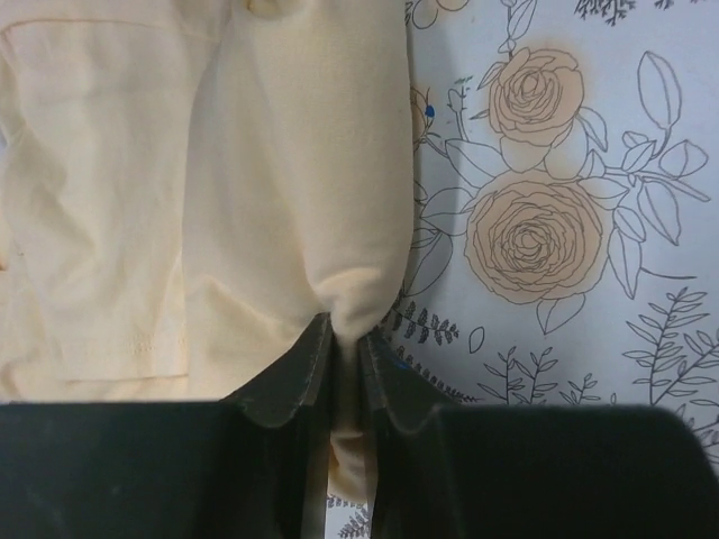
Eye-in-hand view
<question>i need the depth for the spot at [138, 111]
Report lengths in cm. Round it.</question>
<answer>20 centimetres</answer>
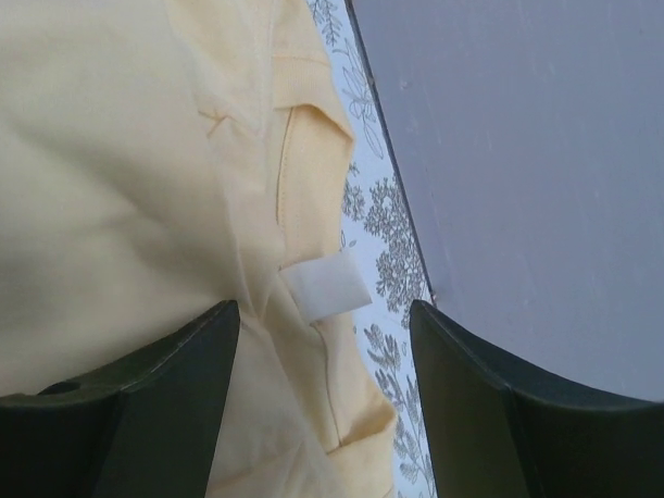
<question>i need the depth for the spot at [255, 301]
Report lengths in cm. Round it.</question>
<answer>16 centimetres</answer>
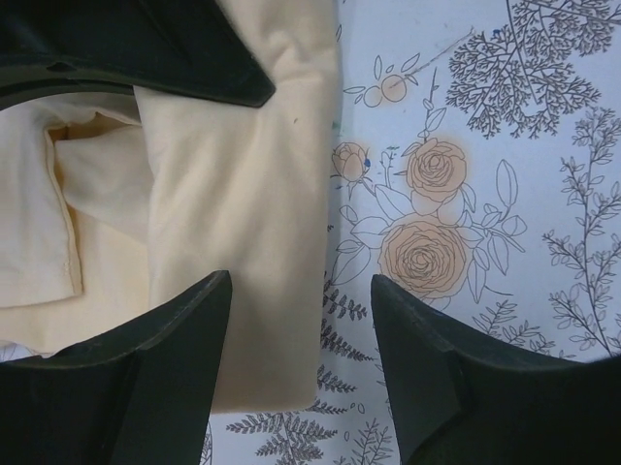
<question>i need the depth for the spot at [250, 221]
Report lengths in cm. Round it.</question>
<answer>16 centimetres</answer>
